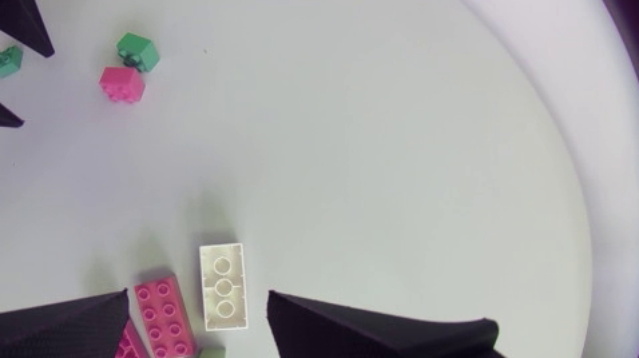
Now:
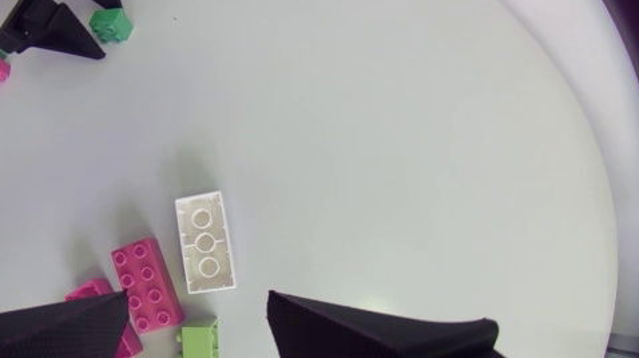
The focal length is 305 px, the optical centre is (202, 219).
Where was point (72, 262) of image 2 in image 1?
[91, 288]
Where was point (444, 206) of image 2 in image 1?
[430, 262]
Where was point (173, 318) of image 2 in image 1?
[189, 349]
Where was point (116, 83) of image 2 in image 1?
[141, 116]
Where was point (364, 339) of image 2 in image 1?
on the gripper
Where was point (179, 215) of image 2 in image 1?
[202, 260]
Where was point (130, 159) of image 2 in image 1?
[153, 198]
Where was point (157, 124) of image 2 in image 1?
[181, 166]
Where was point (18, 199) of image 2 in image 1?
[35, 221]
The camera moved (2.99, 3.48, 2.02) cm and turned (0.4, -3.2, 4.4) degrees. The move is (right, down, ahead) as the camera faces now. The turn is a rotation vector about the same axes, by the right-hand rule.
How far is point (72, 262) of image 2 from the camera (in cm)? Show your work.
Same point in image 1: (91, 288)
Lens distortion: too large to triangulate
Depth ~ 23.6 cm
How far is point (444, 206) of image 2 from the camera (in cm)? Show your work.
Same point in image 1: (430, 262)
Lens distortion: too large to triangulate
Depth ~ 18.7 cm
